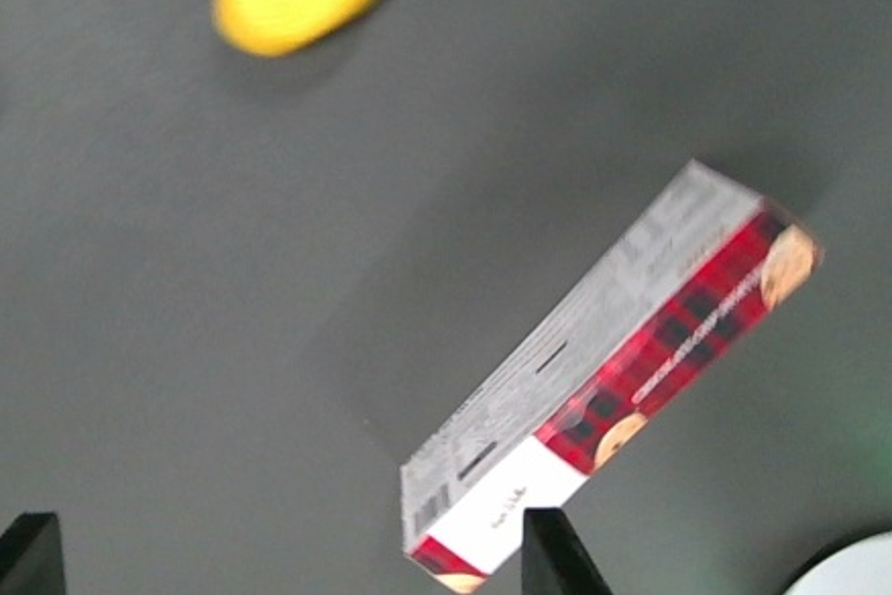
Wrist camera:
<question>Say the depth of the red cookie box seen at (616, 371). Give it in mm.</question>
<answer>349 millimeters or so.</answer>
